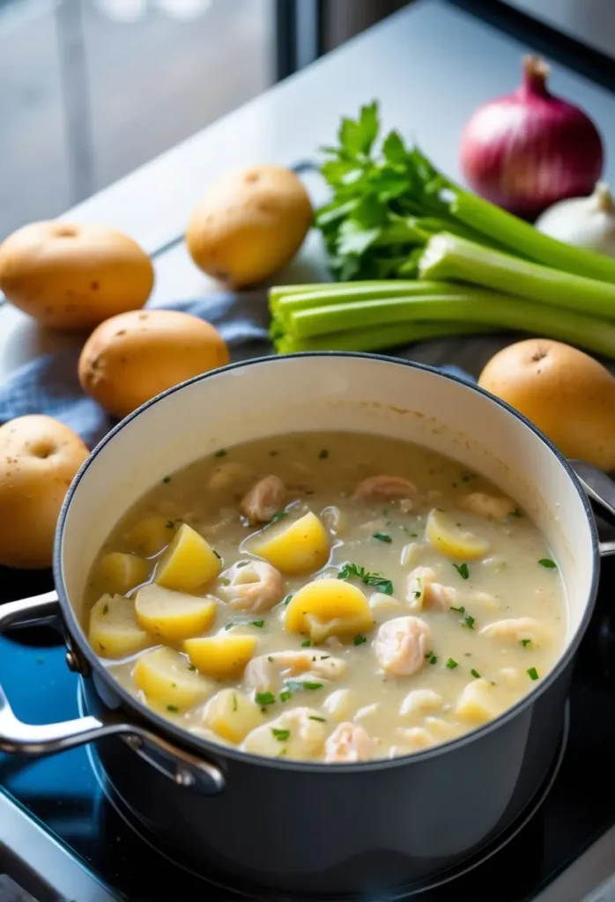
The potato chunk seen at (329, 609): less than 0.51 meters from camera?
No
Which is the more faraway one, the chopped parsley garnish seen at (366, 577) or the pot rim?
chopped parsley garnish
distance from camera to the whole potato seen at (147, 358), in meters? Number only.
0.945
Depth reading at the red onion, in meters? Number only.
1.092
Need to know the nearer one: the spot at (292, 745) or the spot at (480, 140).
spot at (292, 745)
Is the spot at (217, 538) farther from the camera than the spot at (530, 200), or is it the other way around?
spot at (530, 200)
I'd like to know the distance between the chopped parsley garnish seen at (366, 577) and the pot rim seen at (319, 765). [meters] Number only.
0.165
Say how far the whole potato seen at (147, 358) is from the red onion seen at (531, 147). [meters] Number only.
0.292
